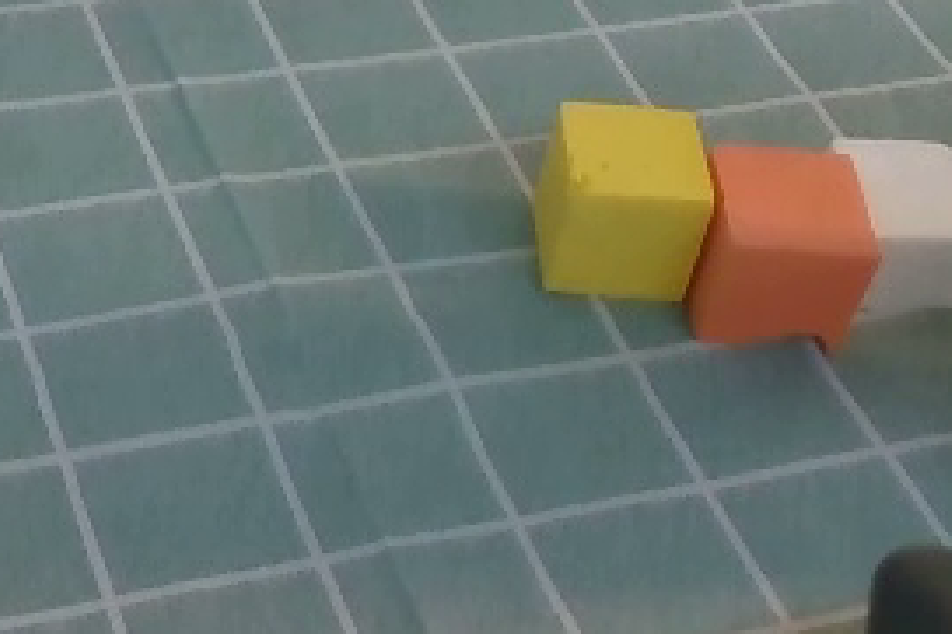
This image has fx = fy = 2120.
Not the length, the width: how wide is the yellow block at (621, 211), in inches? 1.7 in
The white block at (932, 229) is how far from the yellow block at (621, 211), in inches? 3.1 in
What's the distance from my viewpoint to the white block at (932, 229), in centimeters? 52.9 cm
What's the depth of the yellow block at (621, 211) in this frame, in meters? 0.518 m
